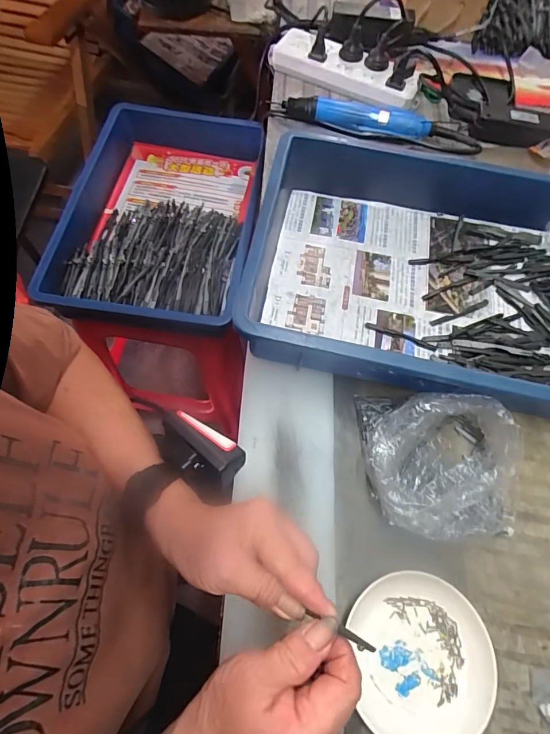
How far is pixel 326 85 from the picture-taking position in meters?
0.62

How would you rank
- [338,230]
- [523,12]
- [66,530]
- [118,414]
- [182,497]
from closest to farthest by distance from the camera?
[66,530], [182,497], [118,414], [338,230], [523,12]

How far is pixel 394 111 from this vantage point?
569mm

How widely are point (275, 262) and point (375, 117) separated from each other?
0.28m

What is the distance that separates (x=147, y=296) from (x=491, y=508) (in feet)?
1.64

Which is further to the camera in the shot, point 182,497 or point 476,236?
point 476,236

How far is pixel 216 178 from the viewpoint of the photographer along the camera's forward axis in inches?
30.19

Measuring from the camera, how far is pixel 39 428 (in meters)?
0.26

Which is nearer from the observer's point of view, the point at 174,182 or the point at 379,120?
the point at 379,120

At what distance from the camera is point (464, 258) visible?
0.49 meters

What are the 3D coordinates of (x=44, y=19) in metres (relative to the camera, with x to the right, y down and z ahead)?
(-0.670, -1.009, 1.176)

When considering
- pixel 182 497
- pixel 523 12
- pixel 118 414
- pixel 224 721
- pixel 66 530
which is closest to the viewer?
pixel 224 721

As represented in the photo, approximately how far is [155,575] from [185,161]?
0.72 meters

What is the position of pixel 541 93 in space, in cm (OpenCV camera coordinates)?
(43.7, -44.8, 66.2)

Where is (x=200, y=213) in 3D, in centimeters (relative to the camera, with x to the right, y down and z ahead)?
(-12.2, -25.2, 66.3)

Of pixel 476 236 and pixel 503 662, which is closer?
pixel 503 662

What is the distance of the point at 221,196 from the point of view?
0.75 metres

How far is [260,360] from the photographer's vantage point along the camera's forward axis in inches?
16.73

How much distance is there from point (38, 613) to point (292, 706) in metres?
0.15

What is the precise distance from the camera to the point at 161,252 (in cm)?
60.8

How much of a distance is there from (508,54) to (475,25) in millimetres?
81

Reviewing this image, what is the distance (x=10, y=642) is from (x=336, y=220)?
49.6cm

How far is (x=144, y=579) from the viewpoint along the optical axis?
0.34 meters
